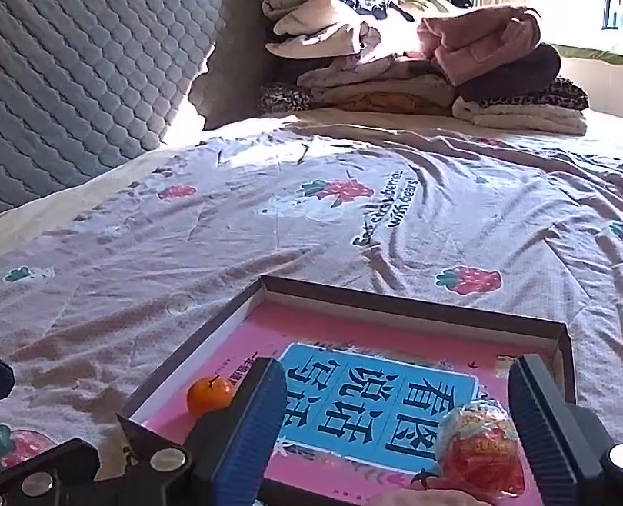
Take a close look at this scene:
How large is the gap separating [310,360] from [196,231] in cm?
30.7

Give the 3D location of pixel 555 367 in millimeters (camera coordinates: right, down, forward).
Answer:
(204, 100, 356)

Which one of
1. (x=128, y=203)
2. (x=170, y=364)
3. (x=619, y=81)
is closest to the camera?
(x=170, y=364)

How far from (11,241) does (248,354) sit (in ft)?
1.51

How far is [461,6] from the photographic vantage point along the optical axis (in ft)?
7.65

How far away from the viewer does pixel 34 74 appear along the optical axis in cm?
75.7

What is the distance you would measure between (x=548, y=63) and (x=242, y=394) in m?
1.30

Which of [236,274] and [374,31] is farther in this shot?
[374,31]

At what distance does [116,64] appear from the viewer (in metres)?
0.95

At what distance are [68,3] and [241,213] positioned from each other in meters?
0.63

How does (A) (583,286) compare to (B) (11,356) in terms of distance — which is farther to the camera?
(A) (583,286)

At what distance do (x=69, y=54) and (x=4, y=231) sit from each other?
40.6 centimetres

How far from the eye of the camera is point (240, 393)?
104 mm

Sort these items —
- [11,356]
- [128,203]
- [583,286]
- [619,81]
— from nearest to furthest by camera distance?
[11,356]
[583,286]
[128,203]
[619,81]

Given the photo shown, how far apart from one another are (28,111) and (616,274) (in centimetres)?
100.0

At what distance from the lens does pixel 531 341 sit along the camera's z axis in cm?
38.6

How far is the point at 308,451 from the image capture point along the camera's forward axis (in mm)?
308

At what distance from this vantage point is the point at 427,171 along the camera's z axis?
2.634ft

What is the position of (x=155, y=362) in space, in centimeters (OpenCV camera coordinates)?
(-14.4, 9.8, 40.7)

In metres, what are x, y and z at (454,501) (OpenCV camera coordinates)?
(0.068, 0.129, 0.211)

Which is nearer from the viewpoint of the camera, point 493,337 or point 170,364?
point 170,364

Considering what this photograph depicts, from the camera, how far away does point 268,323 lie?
458 millimetres

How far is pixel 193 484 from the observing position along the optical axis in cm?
7.6
